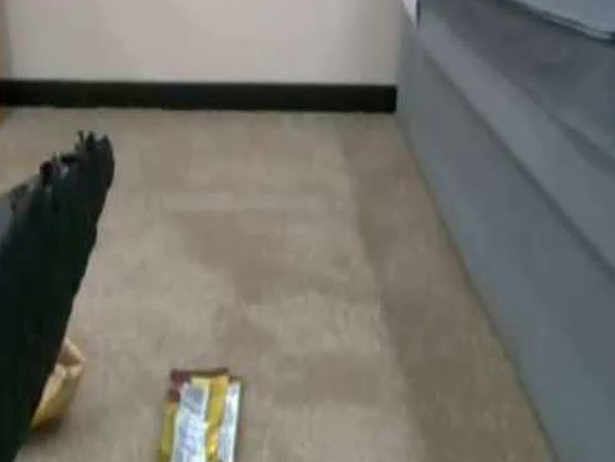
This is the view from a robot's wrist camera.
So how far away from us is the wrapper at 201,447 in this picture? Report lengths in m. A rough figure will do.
0.58m

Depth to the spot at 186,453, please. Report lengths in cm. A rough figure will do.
56cm

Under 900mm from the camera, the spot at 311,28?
No

